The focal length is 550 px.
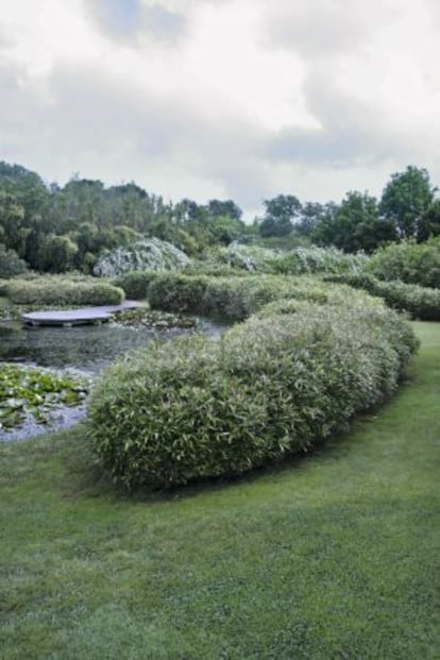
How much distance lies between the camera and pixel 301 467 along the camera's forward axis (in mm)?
3600

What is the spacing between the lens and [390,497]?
2934mm

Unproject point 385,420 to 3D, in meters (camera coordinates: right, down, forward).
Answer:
(1.36, 0.74, 4.51)

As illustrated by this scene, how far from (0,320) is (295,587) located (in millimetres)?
11722

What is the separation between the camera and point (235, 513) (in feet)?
9.43

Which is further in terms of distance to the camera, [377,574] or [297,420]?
[297,420]

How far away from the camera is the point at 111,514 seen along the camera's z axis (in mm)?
3000

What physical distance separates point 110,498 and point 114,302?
12.0 m

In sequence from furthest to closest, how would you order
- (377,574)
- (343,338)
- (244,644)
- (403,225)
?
(403,225)
(343,338)
(377,574)
(244,644)

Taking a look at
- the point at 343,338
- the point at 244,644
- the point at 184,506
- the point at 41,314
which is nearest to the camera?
the point at 244,644

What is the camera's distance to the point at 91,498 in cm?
326

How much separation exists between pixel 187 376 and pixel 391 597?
6.40 ft

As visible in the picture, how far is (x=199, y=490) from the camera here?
3.30 meters

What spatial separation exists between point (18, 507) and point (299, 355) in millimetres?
2195

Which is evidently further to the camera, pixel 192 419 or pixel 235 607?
pixel 192 419

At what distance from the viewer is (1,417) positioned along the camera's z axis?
4.96 meters

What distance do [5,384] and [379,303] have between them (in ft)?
17.0

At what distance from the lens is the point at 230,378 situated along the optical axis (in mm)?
3760

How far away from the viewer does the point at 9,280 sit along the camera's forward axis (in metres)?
18.1

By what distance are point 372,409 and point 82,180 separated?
121 ft

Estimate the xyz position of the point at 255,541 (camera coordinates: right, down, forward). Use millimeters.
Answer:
(165, 982, 2553)

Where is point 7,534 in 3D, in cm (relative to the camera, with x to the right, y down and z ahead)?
(-108, 104, 280)

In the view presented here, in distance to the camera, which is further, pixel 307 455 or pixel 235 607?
pixel 307 455
